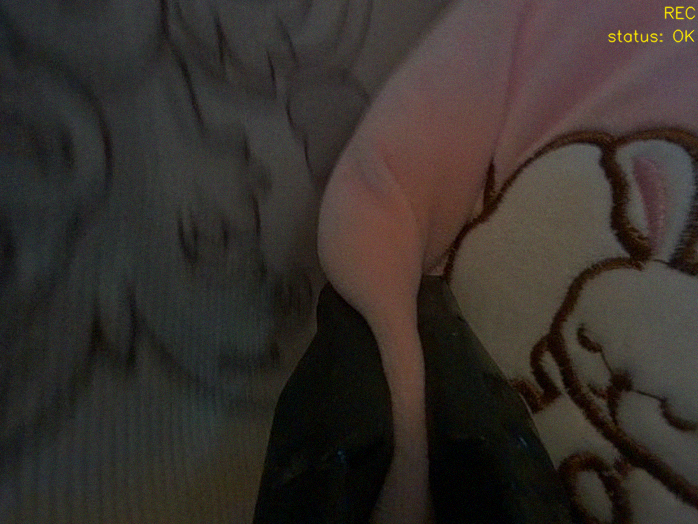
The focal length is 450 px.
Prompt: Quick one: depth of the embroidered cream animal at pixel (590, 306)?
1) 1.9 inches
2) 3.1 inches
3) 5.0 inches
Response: 2) 3.1 inches

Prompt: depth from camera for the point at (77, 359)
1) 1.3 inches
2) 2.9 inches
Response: 2) 2.9 inches

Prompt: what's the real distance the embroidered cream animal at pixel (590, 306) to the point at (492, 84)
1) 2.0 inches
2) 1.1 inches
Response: 1) 2.0 inches

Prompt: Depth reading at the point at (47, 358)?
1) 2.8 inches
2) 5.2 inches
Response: 1) 2.8 inches

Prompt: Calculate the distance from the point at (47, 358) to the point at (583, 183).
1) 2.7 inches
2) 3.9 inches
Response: 2) 3.9 inches

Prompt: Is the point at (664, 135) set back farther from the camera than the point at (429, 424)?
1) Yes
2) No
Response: 1) Yes

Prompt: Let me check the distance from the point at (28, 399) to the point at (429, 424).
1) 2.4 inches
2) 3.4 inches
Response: 1) 2.4 inches

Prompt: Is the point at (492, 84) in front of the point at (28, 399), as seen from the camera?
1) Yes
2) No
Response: 2) No

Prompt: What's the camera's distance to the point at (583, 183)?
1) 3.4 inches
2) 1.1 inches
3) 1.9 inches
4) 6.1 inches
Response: 1) 3.4 inches

